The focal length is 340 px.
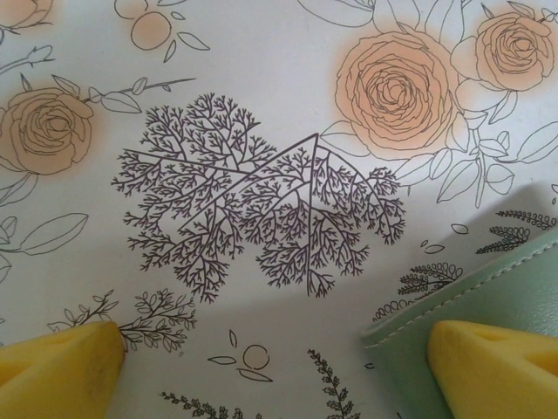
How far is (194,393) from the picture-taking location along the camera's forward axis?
96 millimetres

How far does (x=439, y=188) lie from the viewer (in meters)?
0.104

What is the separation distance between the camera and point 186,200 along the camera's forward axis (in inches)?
3.92

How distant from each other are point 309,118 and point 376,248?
0.044 m

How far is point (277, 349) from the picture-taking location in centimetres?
9.8

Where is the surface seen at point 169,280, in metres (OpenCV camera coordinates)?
(-0.032, 0.020, 0.098)

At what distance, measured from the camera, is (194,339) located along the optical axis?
0.097m

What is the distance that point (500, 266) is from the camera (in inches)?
3.60

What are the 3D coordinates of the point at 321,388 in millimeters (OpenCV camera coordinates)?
(11, 52, 98)

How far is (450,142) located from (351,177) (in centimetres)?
3.3

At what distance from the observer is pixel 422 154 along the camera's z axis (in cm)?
10.4

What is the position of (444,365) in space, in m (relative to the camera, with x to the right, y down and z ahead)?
(0.041, 0.039, 0.085)

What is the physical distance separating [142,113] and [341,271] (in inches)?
2.98

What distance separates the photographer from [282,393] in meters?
0.097

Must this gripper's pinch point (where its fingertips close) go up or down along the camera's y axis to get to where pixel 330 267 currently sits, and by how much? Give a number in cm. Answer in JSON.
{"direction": "up", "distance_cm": 1.7}

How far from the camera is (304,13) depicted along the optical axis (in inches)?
4.15

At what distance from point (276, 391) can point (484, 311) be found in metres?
0.062

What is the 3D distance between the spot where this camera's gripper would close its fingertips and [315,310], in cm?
1.1

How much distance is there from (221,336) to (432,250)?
0.067 metres

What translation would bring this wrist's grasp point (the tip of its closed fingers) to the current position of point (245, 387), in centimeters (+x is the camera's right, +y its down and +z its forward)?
(-1.2, 1.6, 0.3)

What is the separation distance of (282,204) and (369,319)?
0.042 meters

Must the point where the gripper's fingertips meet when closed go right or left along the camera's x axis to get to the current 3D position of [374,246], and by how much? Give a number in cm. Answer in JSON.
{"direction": "right", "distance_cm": 2.6}
